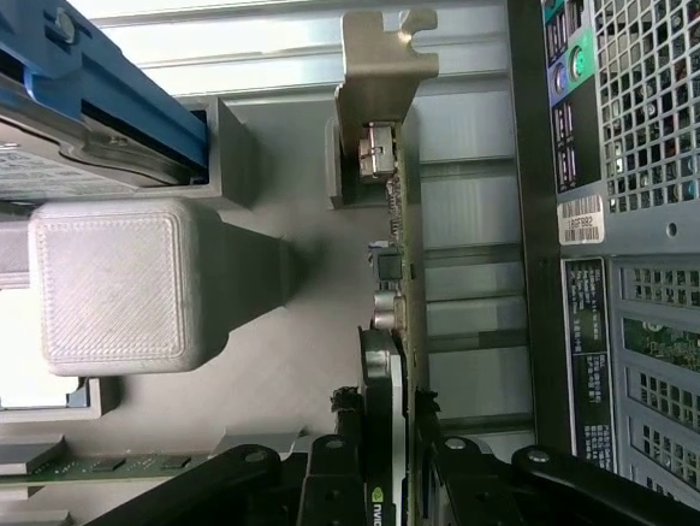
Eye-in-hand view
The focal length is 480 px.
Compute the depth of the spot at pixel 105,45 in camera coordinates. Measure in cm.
10.8

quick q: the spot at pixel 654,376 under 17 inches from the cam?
yes

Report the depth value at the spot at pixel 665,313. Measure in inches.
6.3

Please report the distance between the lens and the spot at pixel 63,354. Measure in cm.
7.5

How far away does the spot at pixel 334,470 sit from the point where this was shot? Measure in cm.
9.4

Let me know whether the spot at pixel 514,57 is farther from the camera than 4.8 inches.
yes

